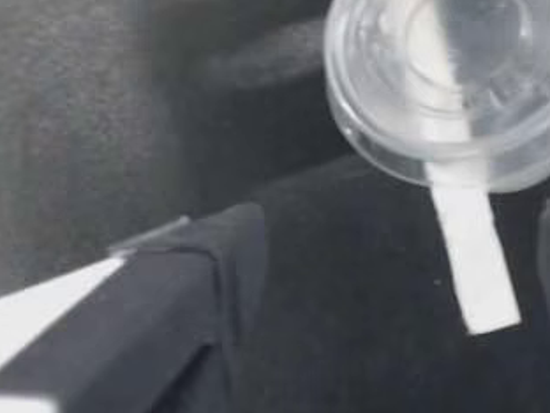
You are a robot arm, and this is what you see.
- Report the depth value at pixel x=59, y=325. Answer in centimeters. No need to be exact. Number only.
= 9
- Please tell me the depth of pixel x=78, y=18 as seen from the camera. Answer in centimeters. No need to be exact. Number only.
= 24
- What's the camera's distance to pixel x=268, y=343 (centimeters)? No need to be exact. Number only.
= 19
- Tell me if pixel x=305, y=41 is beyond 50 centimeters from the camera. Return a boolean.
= False
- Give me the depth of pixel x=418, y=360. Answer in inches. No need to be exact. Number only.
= 7
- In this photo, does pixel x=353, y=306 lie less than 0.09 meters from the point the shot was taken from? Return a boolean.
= False
